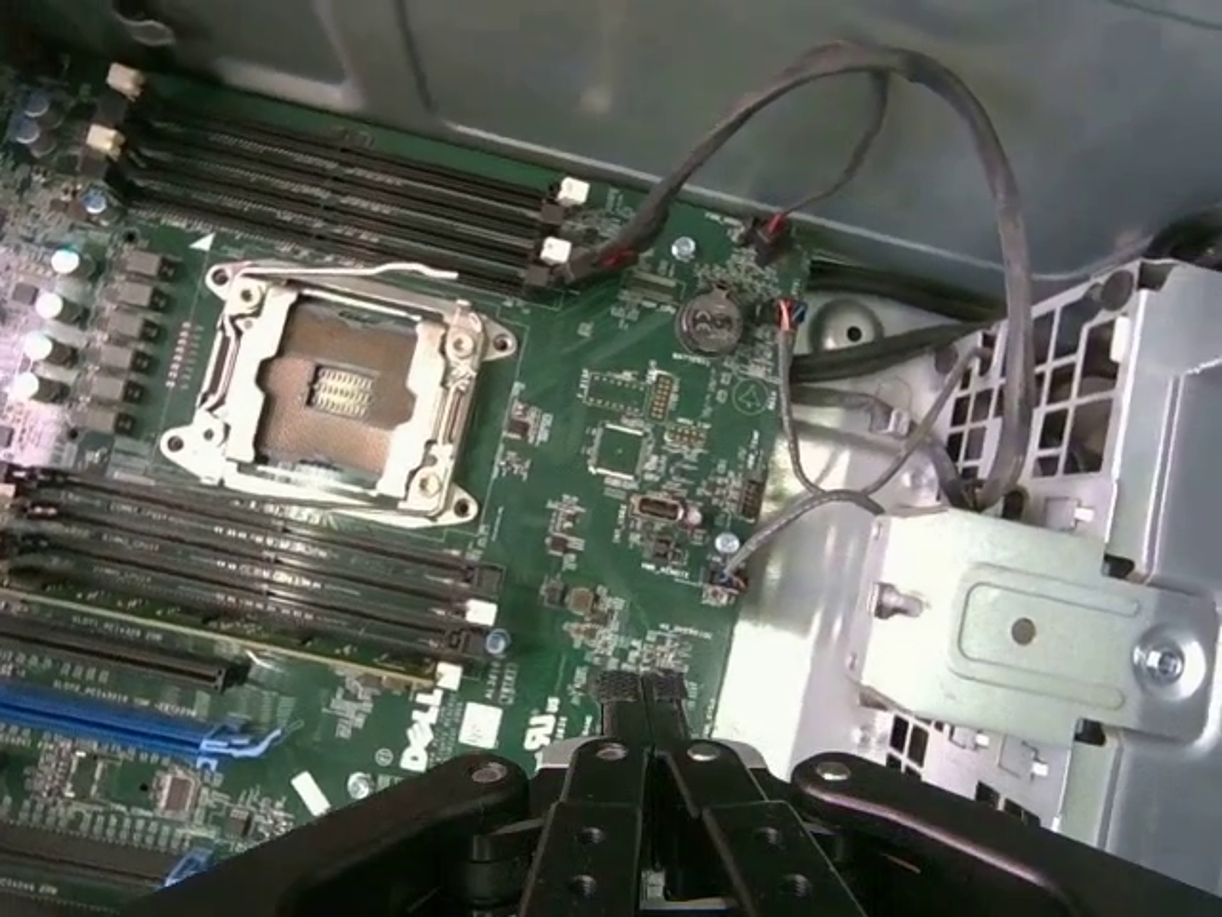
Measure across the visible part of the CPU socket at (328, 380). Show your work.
Actual size ≈ 8.4 cm
Opposite edges: (212, 354), (469, 413)
Size in pixels = √((469 - 212)² + (413 - 354)²) = 264 px
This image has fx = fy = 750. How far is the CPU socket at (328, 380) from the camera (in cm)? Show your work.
Depth = focal length × actual size / size in pixels = 750 × 8.4 / 264 = 23.9 cm
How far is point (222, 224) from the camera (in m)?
0.244
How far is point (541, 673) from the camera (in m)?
0.245
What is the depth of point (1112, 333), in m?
0.196
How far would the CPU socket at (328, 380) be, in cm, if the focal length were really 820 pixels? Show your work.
Depth = focal length × actual size / size in pixels = 820 × 8.4 / 264 = 26.1 cm
